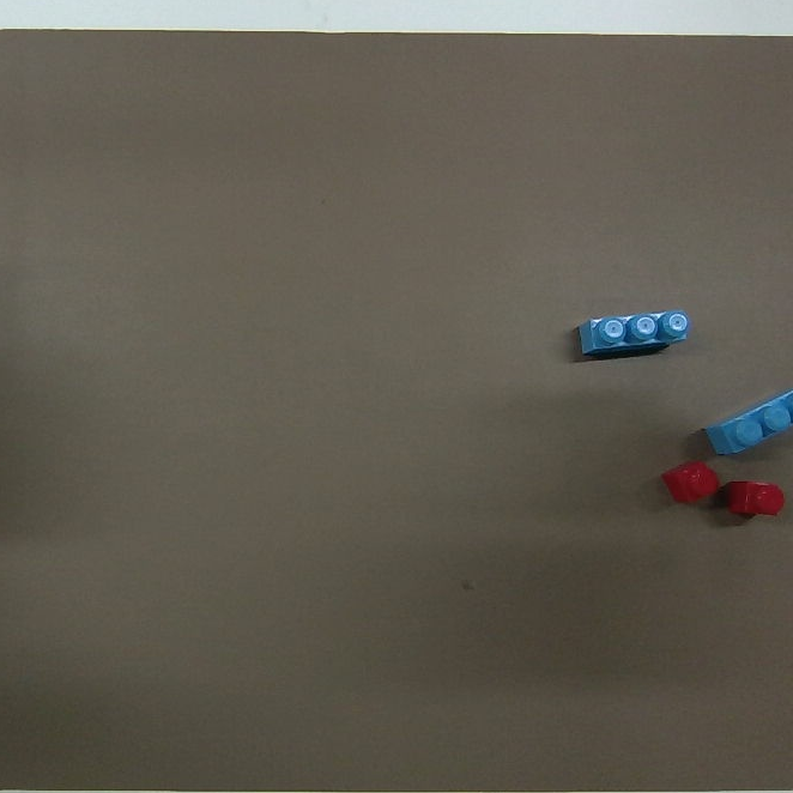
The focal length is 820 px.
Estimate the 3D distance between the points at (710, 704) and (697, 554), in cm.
14.7
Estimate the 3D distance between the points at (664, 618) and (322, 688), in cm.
35.4
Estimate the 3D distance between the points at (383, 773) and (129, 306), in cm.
54.1
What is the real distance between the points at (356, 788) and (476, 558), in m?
0.256
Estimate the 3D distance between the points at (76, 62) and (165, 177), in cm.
16.2
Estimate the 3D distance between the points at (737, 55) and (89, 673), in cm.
94.5
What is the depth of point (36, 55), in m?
0.893
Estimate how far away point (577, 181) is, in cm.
88.4
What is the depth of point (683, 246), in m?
0.877
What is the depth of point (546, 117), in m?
0.888
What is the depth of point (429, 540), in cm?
83.9
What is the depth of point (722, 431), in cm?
83.0
